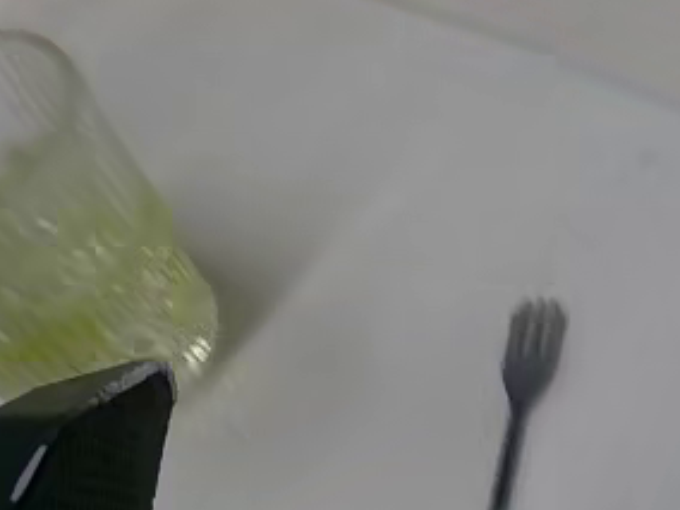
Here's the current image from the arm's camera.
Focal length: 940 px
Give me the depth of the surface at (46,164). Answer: 0.200 m
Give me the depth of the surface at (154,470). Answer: 0.099 m
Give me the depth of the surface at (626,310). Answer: 0.243 m
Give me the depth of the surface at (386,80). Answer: 0.314 m
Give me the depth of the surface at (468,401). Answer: 0.238 m
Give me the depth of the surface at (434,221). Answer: 0.275 m
